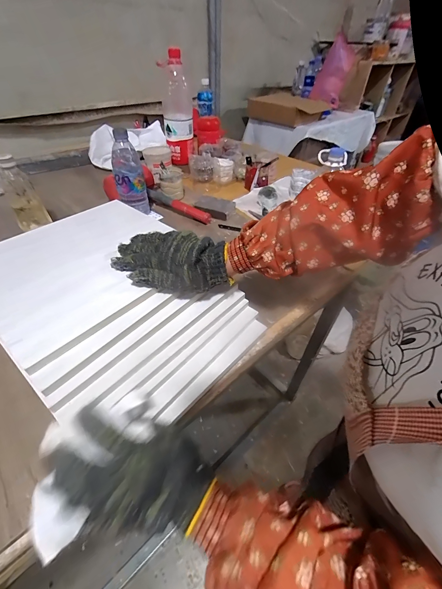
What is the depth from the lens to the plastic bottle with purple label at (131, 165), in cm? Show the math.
Opposite edges: (118, 127), (137, 210)
True span across the view ≈ 20.6 cm
Span in pixels = √((137 - 118)² + (210 - 127)²) = 85 px
Focal length ≈ 260 px
Distance from the camera = focal length · true span / span in pixels = 260 · 20.6 / 85 = 63.0 cm
